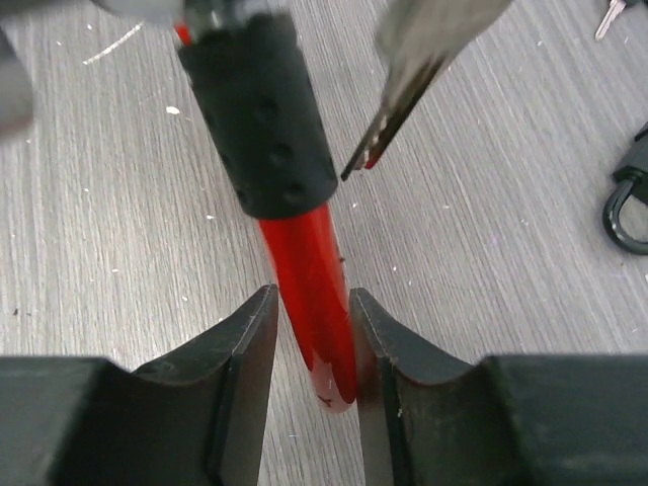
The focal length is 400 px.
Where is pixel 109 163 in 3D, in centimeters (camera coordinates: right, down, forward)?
(-12.9, -5.2, 24.5)

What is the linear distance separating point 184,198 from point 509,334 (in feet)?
0.667

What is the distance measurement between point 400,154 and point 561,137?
10.8 centimetres

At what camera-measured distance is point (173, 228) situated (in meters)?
0.234

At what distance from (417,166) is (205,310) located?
154 mm

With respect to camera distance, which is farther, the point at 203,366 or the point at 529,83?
the point at 529,83

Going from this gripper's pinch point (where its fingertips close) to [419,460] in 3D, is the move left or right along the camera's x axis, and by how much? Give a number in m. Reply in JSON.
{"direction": "right", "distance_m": 0.018}

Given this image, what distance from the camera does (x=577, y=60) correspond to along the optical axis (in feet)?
0.900

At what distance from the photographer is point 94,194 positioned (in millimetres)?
239

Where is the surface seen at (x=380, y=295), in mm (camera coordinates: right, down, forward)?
(35, 27, 225)

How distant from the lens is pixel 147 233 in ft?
0.762

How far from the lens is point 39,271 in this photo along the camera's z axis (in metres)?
0.225

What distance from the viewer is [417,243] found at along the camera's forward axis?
0.768 ft

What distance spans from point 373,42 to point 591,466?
0.960ft

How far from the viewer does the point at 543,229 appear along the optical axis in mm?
238

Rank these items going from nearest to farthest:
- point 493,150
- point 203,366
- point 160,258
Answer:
point 203,366 < point 160,258 < point 493,150

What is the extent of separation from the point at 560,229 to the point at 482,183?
0.053 meters

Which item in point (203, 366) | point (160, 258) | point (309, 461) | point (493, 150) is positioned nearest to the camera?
point (203, 366)

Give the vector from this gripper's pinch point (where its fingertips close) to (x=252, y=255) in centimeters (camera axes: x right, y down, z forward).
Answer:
(-3.6, -1.3, 8.0)

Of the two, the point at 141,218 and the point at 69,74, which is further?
the point at 69,74

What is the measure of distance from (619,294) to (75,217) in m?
0.322

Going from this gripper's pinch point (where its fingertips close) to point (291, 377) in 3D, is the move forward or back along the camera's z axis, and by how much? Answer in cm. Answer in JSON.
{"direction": "forward", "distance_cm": 6.2}

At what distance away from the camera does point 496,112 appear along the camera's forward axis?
261mm

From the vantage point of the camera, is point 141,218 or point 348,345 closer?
point 348,345

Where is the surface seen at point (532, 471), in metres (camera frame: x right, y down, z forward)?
(0.017, 0.018, 0.031)

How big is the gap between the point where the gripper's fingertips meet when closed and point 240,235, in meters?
0.098

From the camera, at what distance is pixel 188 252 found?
0.753 ft
